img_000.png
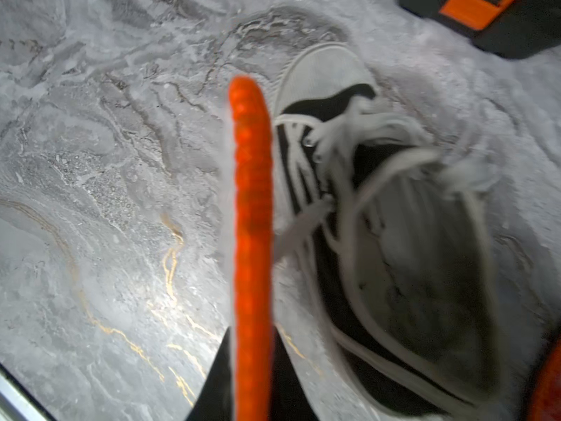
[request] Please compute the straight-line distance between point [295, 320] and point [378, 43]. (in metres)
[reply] approx. 0.247 m
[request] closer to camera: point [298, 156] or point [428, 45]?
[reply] point [298, 156]
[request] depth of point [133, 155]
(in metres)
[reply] approx. 0.196 m
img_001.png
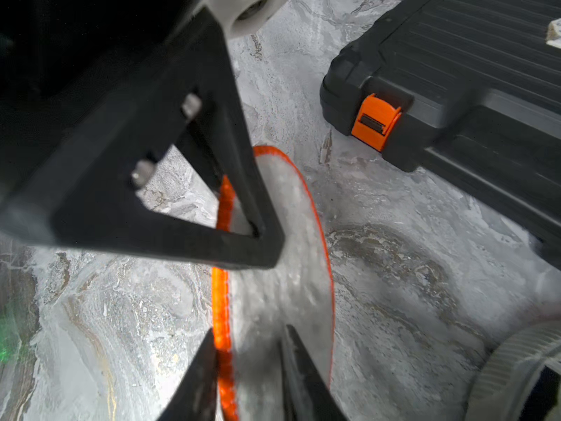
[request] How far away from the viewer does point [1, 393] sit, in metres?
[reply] approx. 0.190 m
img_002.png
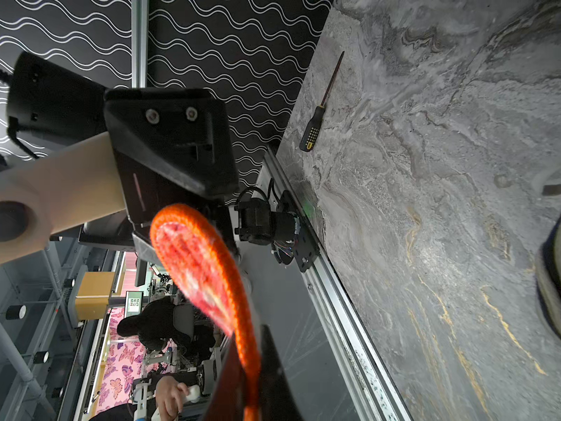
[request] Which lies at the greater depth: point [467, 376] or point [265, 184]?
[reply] point [265, 184]
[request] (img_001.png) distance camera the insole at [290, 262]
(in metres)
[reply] approx. 0.115 m
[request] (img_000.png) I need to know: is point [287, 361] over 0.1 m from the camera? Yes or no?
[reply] no
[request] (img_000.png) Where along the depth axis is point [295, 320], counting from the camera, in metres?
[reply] approx. 0.193 m
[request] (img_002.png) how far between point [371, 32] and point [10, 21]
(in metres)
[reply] approx. 0.681 m
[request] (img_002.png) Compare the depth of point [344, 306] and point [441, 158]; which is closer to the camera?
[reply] point [441, 158]
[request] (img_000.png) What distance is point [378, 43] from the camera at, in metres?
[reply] approx. 0.234 m
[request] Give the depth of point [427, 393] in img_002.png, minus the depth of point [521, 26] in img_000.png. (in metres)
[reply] 0.095 m
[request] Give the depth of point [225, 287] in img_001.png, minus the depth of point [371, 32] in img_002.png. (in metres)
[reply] -0.314 m
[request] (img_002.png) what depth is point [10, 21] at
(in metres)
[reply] approx. 0.393 m
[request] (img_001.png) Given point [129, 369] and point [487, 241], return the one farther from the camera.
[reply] point [487, 241]
